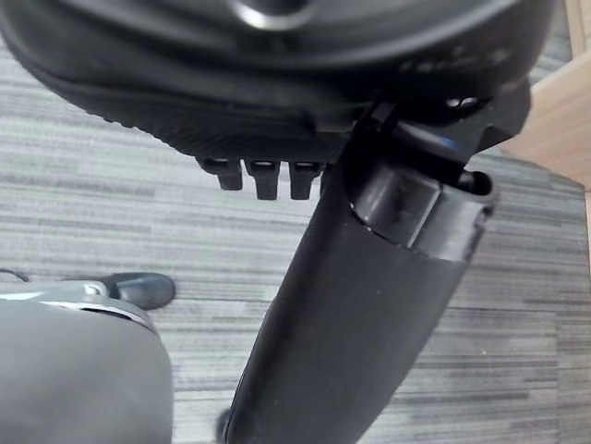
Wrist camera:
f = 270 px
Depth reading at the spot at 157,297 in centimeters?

50.0

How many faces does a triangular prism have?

A triangular prism has five faces.

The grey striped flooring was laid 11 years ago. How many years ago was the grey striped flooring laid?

It was laid 11 years ago.

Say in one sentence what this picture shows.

It shows a close view of black mechanical parts above a grey striped floor, with a rounded grey object at the lower left.

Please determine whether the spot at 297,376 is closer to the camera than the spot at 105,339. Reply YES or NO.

YES

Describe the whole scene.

Black mechanical parts, including a thick dark cylinder-like piece, fill much of the view from the top down to the bottom. Behind them is a floor with grey streaks, with a smooth grey object at the lower left and pale wood at the right edge.

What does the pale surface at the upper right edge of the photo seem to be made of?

It seems to be made of wood or a wood-look board.

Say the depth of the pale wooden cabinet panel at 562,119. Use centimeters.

53.2

